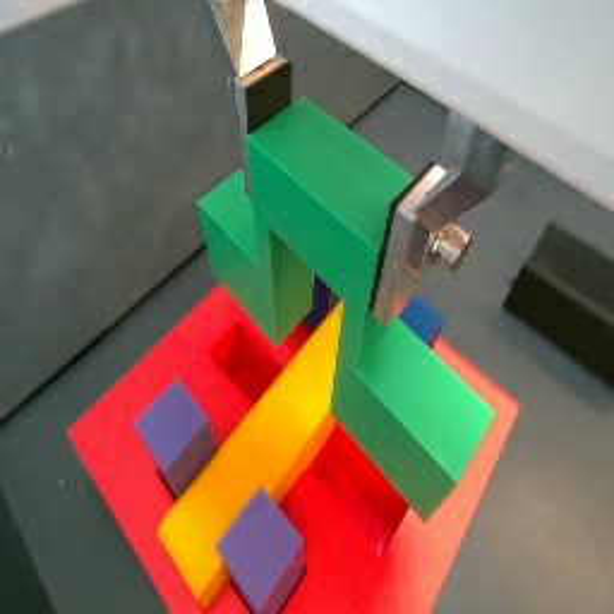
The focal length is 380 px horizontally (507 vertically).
Question: Please tell me the depth of point [164, 56] as seen from the camera. A rough figure will do.
Answer: Approximately 389 mm

Question: Does point [396, 34] or point [464, 181] sit farther from the camera?
Answer: Point [464, 181]

Question: Which has the larger distance to the camera, point [492, 166] or point [480, 255]?
Answer: Point [480, 255]

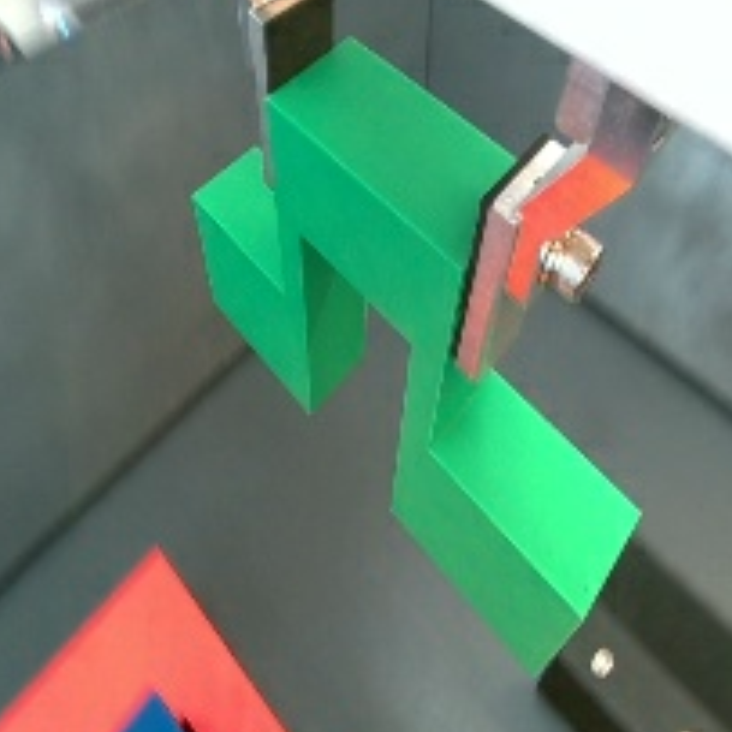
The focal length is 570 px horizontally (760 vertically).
Question: Please tell me the depth of point [319, 232] as seen from the camera. A rough figure will do.
Answer: Approximately 159 mm

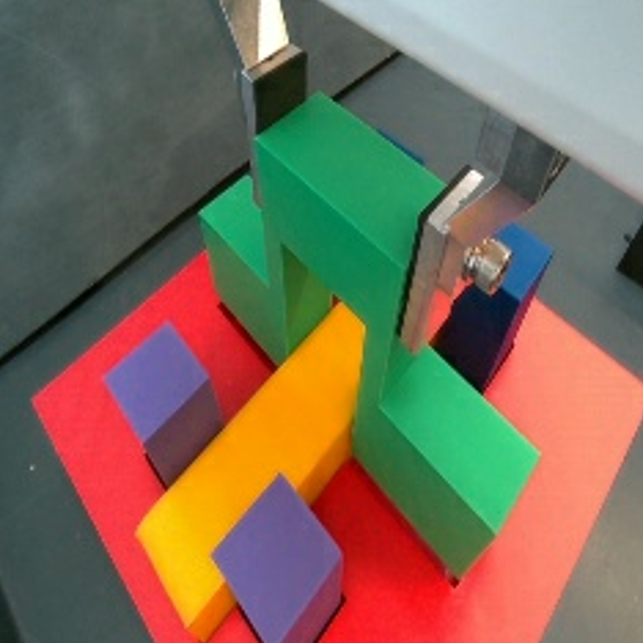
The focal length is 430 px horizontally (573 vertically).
Question: Please tell me the depth of point [583, 586] as seen from the camera. A rough figure will do.
Answer: Approximately 226 mm

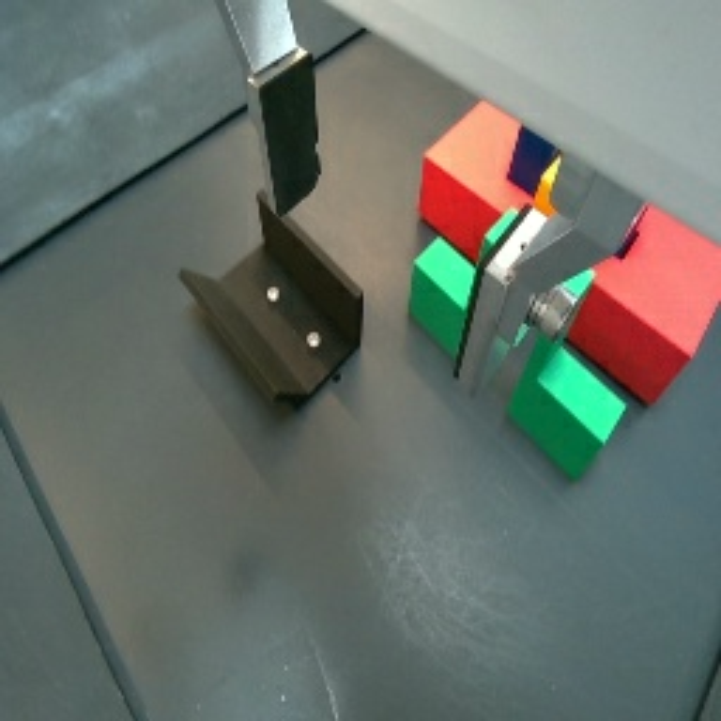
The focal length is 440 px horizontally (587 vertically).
Question: Please tell me the depth of point [40, 291] as seen from the camera. A rough figure will do.
Answer: Approximately 383 mm

